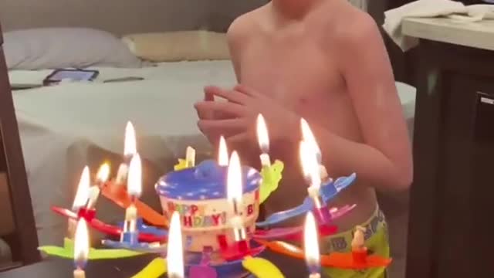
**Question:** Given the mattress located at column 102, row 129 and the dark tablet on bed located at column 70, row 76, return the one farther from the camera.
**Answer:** That's the dark tablet on bed.

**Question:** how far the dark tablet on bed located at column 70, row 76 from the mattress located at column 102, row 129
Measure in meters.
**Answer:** It comes to 1.108 m.

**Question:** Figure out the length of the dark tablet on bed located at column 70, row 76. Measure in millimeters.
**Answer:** About 231 mm.

